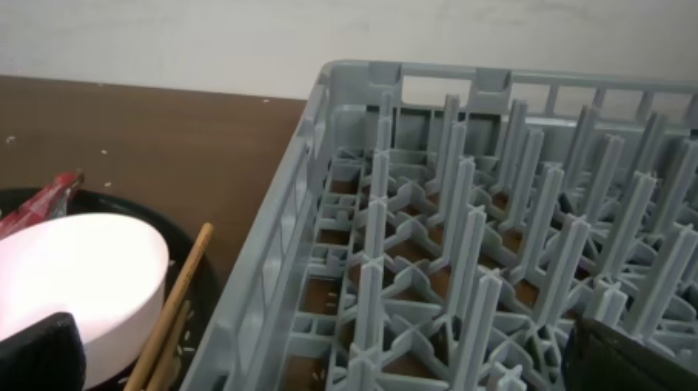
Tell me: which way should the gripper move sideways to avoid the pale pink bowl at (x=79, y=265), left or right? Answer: Right.
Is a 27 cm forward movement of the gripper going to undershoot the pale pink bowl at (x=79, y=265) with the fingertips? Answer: No.
